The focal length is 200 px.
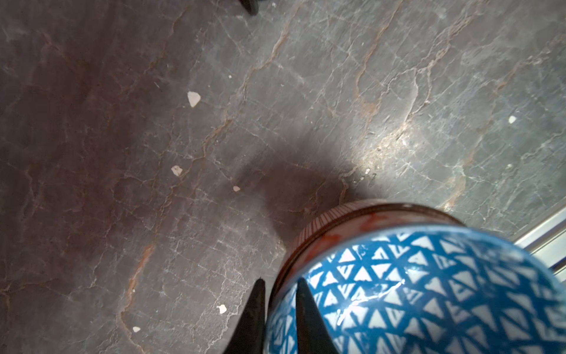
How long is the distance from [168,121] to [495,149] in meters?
0.229

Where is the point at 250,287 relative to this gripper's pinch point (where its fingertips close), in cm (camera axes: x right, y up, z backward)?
(-2.5, -3.6, -7.2)

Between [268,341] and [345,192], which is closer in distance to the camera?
[268,341]

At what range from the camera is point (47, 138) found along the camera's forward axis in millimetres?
137

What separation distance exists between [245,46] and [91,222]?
0.166 metres

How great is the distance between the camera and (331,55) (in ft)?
0.415

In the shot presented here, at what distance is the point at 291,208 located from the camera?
150 millimetres

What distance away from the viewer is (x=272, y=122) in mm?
136

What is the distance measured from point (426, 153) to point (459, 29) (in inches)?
2.87

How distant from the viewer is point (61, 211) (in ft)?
0.491

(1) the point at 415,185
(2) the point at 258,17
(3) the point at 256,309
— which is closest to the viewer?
(3) the point at 256,309

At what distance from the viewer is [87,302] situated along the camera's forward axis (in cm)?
16.9

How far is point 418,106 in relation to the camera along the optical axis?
134 mm

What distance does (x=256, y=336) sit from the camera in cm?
6.3

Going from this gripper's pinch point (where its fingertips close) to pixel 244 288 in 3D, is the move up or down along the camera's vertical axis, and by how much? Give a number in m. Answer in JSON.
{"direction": "down", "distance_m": 0.037}

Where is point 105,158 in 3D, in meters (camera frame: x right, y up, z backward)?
(-0.124, 0.011, -0.141)

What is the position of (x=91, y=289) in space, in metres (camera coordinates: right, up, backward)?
(-0.158, -0.088, -0.166)

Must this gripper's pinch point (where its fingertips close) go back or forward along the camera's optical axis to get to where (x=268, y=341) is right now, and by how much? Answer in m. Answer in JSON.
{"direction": "back", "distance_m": 0.018}

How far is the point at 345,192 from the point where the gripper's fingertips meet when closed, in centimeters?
8.2

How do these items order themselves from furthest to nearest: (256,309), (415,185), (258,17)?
(415,185) → (258,17) → (256,309)

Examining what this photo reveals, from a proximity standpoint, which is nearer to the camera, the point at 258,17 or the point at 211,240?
the point at 258,17

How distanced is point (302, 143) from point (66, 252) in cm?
20.2

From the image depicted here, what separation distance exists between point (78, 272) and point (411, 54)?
28.9 cm

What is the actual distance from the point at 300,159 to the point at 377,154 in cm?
5.5

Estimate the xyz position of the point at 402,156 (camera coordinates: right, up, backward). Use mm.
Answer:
(87, 13, -142)

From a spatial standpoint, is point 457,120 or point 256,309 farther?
point 457,120

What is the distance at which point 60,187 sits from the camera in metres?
0.145
